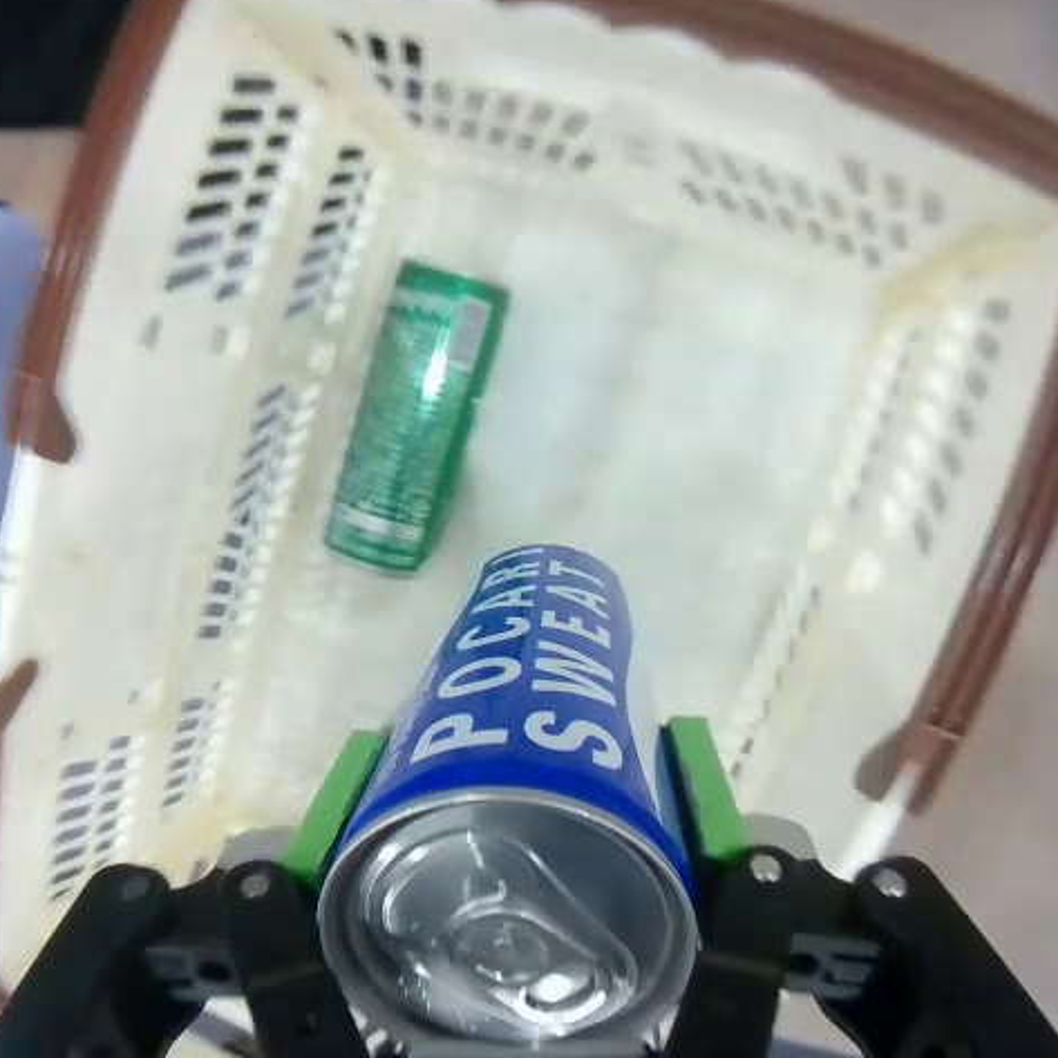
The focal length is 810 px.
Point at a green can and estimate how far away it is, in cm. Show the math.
Pixel: (410, 417)
Edge pixels: (373, 564), (457, 274)
Span in the image = sqrt((457 - 373)^2 + (564 - 274)^2) = 302 px
Actual span: about 12.3 cm
Distance from the camera = focal length * actual span / span in the image = 810 * 12.3 / 302 = 33.0 cm
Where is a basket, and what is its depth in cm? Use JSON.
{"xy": [1003, 522], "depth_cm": 14.1}
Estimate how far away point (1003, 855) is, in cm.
33.4
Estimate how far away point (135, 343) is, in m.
0.226
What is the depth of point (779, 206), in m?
0.246
